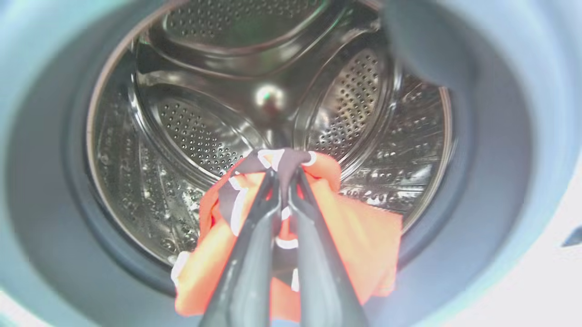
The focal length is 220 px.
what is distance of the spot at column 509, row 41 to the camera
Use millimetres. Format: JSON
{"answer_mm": 78}

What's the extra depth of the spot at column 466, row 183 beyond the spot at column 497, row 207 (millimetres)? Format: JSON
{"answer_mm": 32}

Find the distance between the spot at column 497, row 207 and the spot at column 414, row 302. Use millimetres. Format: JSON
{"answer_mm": 123}

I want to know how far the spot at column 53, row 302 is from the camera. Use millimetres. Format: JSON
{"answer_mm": 141}

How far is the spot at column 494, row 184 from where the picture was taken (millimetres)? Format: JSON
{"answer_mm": 152}

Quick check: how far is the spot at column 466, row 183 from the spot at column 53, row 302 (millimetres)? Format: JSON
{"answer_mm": 320}

